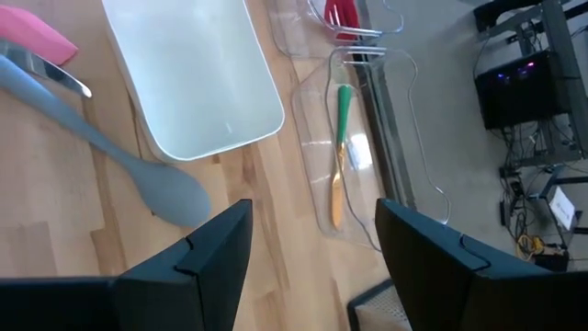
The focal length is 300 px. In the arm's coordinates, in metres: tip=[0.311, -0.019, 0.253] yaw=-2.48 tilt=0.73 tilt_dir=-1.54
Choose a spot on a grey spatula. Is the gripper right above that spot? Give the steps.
Grey spatula: at (139, 170)
Spot straight below the gripper: (191, 223)
Error right in the picture ~ -0.059 m
Error up in the picture ~ 0.055 m
Picture right, in the arm's axes = (cos(yaw), sin(yaw)) = (cos(-2.48), sin(-2.48)) = (-0.789, -0.614)
Picture up, in the arm's axes = (-sin(yaw), cos(yaw)) = (0.614, -0.789)
Move = error right * picture right + error up * picture up = -0.059 * (-0.789, -0.614) + 0.055 * (0.614, -0.789) = (0.080, -0.007) m
Target = tip + move = (0.311, -0.019) + (0.080, -0.007) = (0.391, -0.026) m
Distance to move = sqrt(0.080**2 + (-0.007)**2) = 0.080 m
Lined up (within 0.02 m)? 0.080 >= 0.02, so no
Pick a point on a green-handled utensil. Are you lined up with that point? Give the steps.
Green-handled utensil: at (340, 156)
Spot straight below the gripper: (191, 223)
Error right in the picture ~ 0.218 m
Error up in the picture ~ 0.103 m
Picture right, in the arm's axes = (cos(yaw), sin(yaw)) = (cos(-2.48), sin(-2.48)) = (-0.789, -0.614)
Picture up, in the arm's axes = (-sin(yaw), cos(yaw)) = (0.614, -0.789)
Move = error right * picture right + error up * picture up = 0.218 * (-0.789, -0.614) + 0.103 * (0.614, -0.789) = (-0.109, -0.215) m
Target = tip + move = (0.311, -0.019) + (-0.109, -0.215) = (0.202, -0.234) m
Distance to move = sqrt((-0.109)**2 + (-0.215)**2) = 0.241 m
Lined up (within 0.02 m)? 0.241 >= 0.02, so no
